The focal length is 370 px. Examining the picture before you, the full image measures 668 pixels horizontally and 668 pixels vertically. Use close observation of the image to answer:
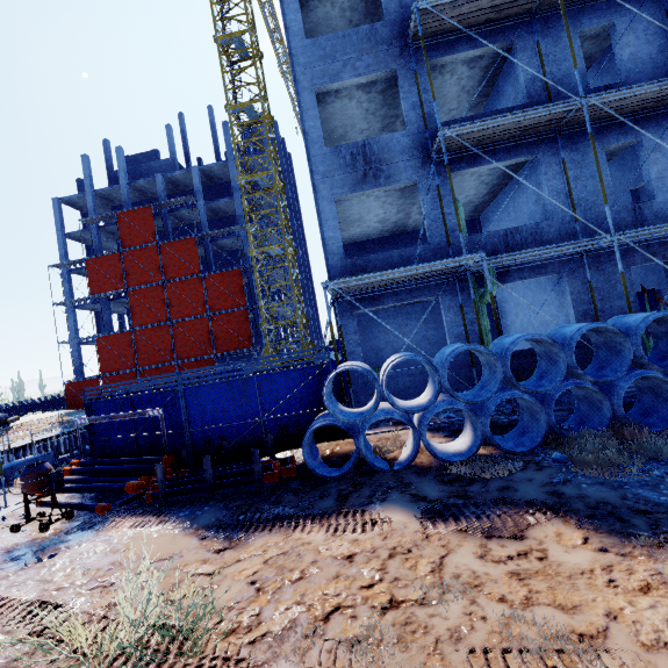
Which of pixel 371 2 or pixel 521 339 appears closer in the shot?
pixel 521 339

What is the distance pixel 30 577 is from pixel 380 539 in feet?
17.7

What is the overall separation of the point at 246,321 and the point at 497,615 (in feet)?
111

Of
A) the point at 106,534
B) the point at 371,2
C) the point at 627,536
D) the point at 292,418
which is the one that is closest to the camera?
the point at 627,536

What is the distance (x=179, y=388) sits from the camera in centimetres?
968

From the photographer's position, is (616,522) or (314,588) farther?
(616,522)

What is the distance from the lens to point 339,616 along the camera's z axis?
3.93m

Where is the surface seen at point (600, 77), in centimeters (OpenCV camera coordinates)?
(1072, -1037, 1472)

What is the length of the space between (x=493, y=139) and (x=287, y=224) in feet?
56.0

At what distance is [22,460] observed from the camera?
549 inches

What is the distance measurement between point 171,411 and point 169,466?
4.48 feet

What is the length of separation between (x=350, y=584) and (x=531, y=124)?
1303cm

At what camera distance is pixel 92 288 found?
1465 inches

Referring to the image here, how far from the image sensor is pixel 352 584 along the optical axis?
4.38 metres

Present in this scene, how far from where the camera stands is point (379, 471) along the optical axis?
7.64m

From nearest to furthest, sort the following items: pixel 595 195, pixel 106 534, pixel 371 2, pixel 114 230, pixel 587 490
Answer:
1. pixel 587 490
2. pixel 106 534
3. pixel 595 195
4. pixel 371 2
5. pixel 114 230

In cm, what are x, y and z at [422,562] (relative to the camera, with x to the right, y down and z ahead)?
(108, 281, 466)

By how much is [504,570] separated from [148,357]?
3804 cm

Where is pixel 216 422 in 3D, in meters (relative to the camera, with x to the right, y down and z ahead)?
(-3.03, 2.26, 9.64)

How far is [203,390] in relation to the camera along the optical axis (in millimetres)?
9687

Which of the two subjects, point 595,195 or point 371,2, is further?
point 371,2

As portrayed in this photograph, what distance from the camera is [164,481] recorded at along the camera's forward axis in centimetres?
791

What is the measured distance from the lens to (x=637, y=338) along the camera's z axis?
735 cm
